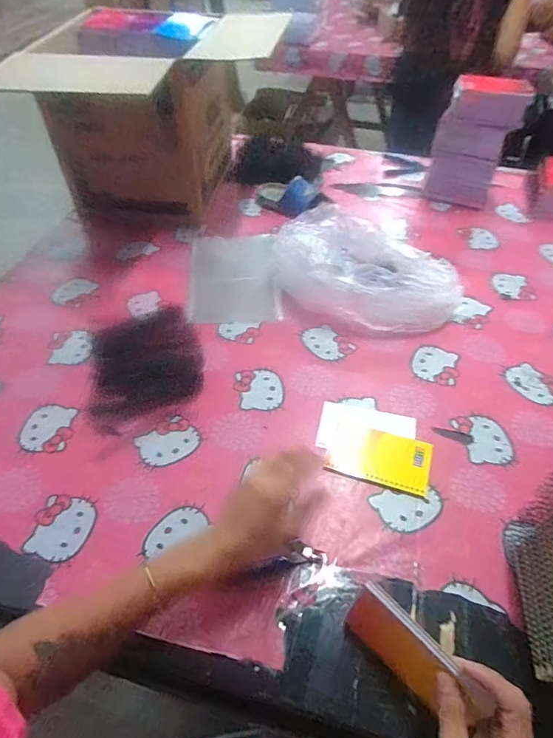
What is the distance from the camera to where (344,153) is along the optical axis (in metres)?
1.22

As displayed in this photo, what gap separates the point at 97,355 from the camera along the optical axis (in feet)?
2.30

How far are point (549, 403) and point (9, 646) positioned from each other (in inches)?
28.29

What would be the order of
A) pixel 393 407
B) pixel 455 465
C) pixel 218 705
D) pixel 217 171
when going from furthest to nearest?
pixel 217 171 > pixel 393 407 > pixel 455 465 > pixel 218 705

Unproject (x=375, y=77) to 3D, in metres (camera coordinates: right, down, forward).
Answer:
(0.423, -1.246, 1.984)

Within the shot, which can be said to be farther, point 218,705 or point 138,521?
point 138,521

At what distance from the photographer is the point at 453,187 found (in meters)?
1.05

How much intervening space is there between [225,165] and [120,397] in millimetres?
703

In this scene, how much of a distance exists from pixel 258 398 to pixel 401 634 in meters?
0.35

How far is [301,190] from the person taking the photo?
3.205 ft

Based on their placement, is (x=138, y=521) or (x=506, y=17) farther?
(x=506, y=17)

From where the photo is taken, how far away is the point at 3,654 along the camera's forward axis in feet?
1.15

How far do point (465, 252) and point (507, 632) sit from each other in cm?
71.9

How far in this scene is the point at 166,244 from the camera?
0.92 metres

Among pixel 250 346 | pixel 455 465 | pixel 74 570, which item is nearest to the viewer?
pixel 74 570

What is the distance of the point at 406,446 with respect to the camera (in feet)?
1.96

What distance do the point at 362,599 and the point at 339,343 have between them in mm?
397

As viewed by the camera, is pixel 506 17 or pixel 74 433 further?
pixel 506 17

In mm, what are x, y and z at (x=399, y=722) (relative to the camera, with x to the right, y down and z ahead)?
(116, 333, 400)

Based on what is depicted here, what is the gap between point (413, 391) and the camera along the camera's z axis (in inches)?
26.24

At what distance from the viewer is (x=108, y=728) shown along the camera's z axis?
1057 mm

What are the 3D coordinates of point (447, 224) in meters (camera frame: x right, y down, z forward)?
(0.376, -0.316, 1.005)

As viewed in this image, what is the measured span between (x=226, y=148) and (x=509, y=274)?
27.75 inches
